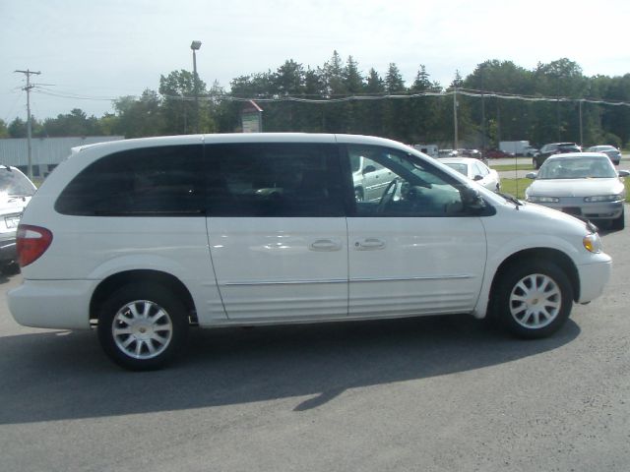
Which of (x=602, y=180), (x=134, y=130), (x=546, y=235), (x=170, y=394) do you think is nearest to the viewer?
(x=170, y=394)

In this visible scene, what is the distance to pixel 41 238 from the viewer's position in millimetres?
5859

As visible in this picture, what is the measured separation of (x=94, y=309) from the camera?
6.09 meters

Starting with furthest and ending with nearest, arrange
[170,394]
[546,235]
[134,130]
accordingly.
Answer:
[134,130]
[546,235]
[170,394]

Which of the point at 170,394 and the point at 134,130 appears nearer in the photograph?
the point at 170,394

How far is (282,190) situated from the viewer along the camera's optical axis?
6.11m

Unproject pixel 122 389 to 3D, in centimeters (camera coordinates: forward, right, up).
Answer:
(563, -155, -124)

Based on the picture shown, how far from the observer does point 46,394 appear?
5.58 m

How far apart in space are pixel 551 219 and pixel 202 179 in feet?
10.7

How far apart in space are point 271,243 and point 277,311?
24.0 inches

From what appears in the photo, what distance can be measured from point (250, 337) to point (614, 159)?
1898 inches

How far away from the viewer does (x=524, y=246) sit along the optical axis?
252 inches

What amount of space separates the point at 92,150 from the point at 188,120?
3395 centimetres

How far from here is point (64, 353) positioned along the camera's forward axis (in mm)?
6738

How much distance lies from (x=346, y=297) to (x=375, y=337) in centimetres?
95

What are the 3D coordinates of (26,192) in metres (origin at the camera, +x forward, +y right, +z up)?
(11.66, -4.81, 0.73)

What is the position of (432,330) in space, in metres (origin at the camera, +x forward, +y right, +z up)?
(7.09, 1.19, -0.96)

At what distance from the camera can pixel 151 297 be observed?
5.94 meters

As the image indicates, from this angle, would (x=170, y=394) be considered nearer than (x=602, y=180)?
Yes

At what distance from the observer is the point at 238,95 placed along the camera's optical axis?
47938mm

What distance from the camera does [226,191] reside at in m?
6.06

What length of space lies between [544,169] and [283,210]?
10.8 m
